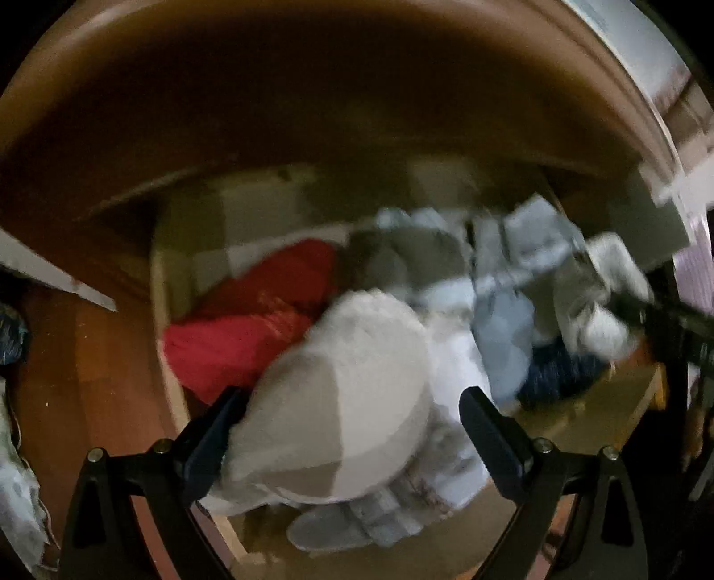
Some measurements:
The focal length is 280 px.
Is the red garment at pixel (250, 321) or the point at (555, 329) the nearer one?
(1) the red garment at pixel (250, 321)
(2) the point at (555, 329)
Answer:
1
Is the point at (494, 423) or the point at (278, 189) the nearer one?
(1) the point at (278, 189)
(2) the point at (494, 423)
Answer:
2
Is the point at (235, 370) or the point at (475, 279) the nearer one?
(1) the point at (475, 279)
(2) the point at (235, 370)
Answer:
2
Is the point at (268, 519) or the point at (155, 358) the nearer one?
(1) the point at (155, 358)
(2) the point at (268, 519)
Answer:
2
